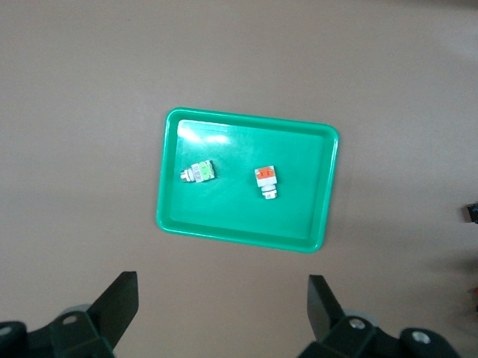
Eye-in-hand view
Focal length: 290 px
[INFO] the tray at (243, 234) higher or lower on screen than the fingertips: higher
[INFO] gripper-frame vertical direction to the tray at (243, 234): down
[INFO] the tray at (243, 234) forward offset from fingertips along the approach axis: 42 cm
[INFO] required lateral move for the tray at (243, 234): right
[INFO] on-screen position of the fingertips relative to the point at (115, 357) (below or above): above
